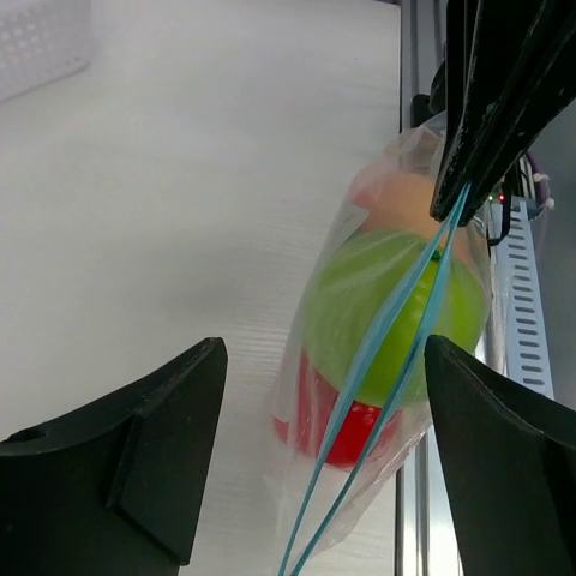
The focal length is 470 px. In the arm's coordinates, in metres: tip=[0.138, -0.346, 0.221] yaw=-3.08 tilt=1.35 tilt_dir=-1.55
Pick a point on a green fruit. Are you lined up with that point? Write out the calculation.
Green fruit: at (360, 275)
Where the gripper would land if lowered straight down: (284, 448)
Error right in the picture ≈ 0.019 m
Error up in the picture ≈ 0.041 m
Picture right, in the arm's axes = (cos(yaw), sin(yaw)) = (cos(-3.08), sin(-3.08)) = (-0.998, -0.062)
Picture up, in the arm's axes = (-sin(yaw), cos(yaw)) = (0.062, -0.998)
Move = error right × picture right + error up × picture up = 0.019 × (-0.998, -0.062) + 0.041 × (0.062, -0.998) = (-0.016, -0.042) m
Target = tip + move = (0.138, -0.346) + (-0.016, -0.042) = (0.122, -0.388) m
Length of the move = √((-0.016)² + (-0.042)²) = 0.045 m
Lined up (within 0.02 m)? 0.045 ≥ 0.02, so no
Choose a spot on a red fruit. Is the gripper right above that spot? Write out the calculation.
Red fruit: at (318, 396)
Where the gripper would land if lowered straight down: (284, 448)
Error right in the picture ≈ 0.007 m
Error up in the picture ≈ 0.001 m
Picture right, in the arm's axes = (cos(yaw), sin(yaw)) = (cos(-3.08), sin(-3.08)) = (-0.998, -0.062)
Picture up, in the arm's axes = (-sin(yaw), cos(yaw)) = (0.062, -0.998)
Move = error right × picture right + error up × picture up = 0.007 × (-0.998, -0.062) + 0.001 × (0.062, -0.998) = (-0.007, -0.001) m
Target = tip + move = (0.138, -0.346) + (-0.007, -0.001) = (0.131, -0.347) m
Length of the move = √((-0.007)² + (-0.001)²) = 0.007 m
Lined up (within 0.02 m)? 0.007 < 0.02, so yes
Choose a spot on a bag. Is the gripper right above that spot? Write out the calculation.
Bag: at (351, 402)
Where the gripper would land if lowered straight down: (284, 448)
Error right in the picture ≈ 0.017 m
Error up in the picture ≈ -0.007 m, ignoring height (the point only appears above the landing spot because of the viewpoint)
Picture right, in the arm's axes = (cos(yaw), sin(yaw)) = (cos(-3.08), sin(-3.08)) = (-0.998, -0.062)
Picture up, in the arm's axes = (-sin(yaw), cos(yaw)) = (0.062, -0.998)
Move = error right × picture right + error up × picture up = 0.017 × (-0.998, -0.062) + (-0.007) × (0.062, -0.998) = (-0.017, 0.006) m
Target = tip + move = (0.138, -0.346) + (-0.017, 0.006) = (0.121, -0.340) m
Length of the move = √((-0.017)² + 0.006²) = 0.018 m
Lined up (within 0.02 m)? 0.018 < 0.02, so yes
